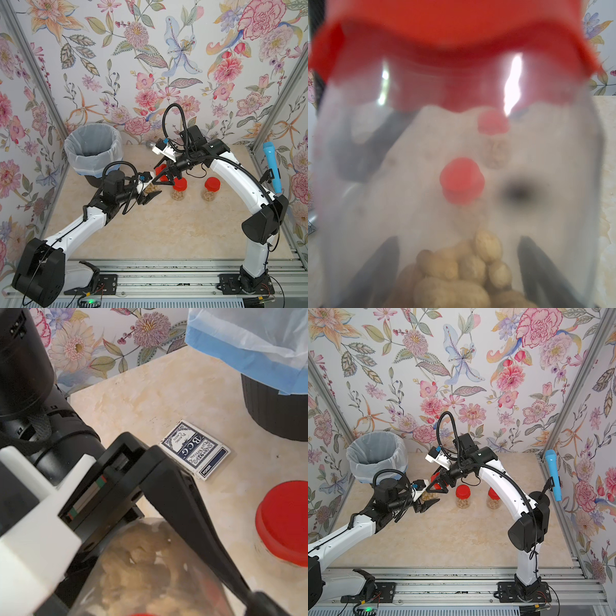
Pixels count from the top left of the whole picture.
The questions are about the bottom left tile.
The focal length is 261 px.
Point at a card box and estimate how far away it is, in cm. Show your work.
Location: (196, 450)
Edges: (171, 429), (218, 466)
Apparent size = sqrt((218 - 171)**2 + (466 - 429)**2) = 60 px
Real size ~ 10.3 cm
Distance from the camera = focal length * real size / apparent size = 261 * 10.3 / 60 = 44.8 cm
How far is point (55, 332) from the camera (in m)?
0.616
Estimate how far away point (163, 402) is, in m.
0.542
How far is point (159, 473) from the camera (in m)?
0.130
